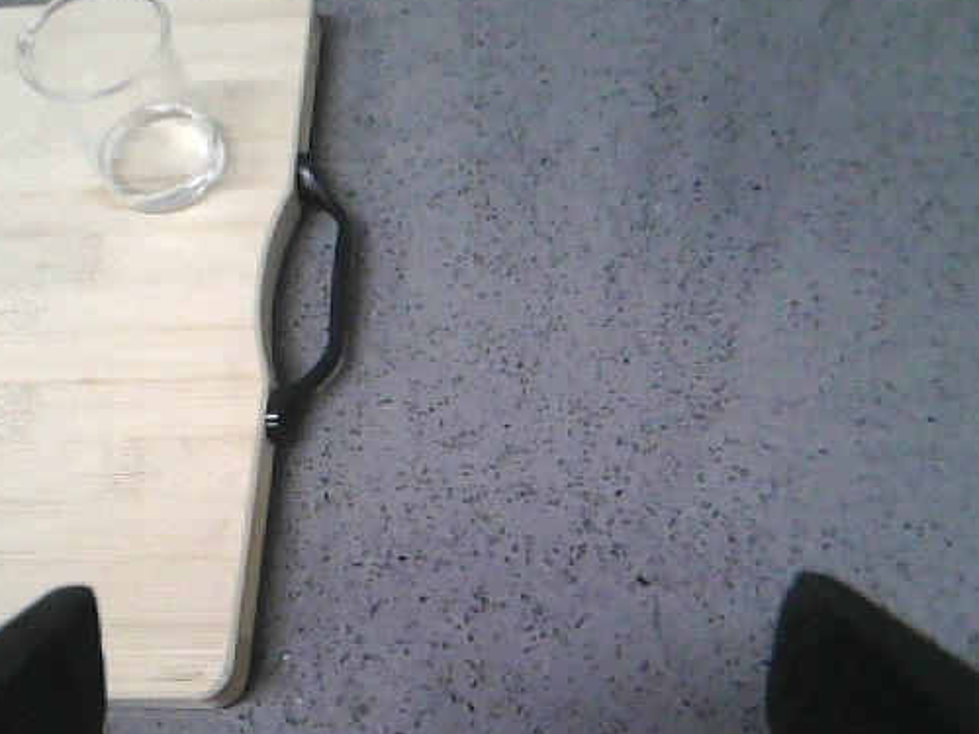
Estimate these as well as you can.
Seen from the wrist camera, the cutting board @ [44, 368] is offset from the fingertips by 13.2 centimeters to the left.
Counting only the direction the gripper points, the cutting board @ [44, 368] is ahead of the jaw tips by 20.5 centimeters.
